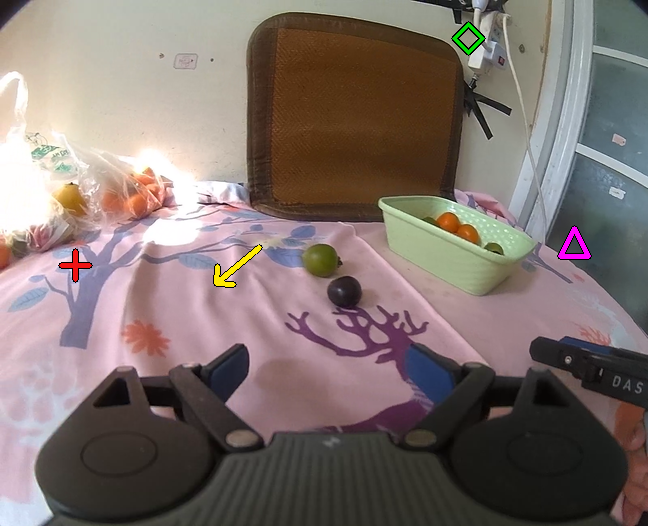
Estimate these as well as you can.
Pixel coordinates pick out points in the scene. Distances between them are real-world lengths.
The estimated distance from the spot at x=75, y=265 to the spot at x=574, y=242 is 88 centimetres.
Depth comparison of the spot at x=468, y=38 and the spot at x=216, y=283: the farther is the spot at x=468, y=38.
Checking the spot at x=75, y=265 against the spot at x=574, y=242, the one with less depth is the spot at x=75, y=265.
